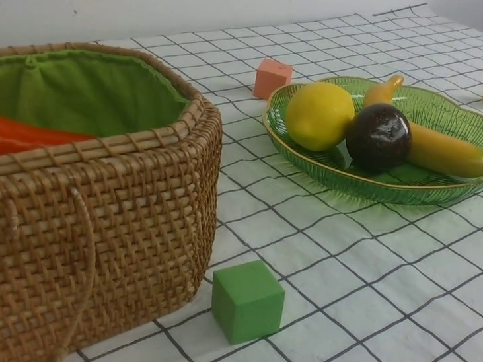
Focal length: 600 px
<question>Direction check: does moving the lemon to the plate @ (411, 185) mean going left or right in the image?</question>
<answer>right</answer>
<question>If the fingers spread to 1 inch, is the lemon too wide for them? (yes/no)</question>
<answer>yes</answer>
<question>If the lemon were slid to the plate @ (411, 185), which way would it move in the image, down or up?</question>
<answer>down</answer>
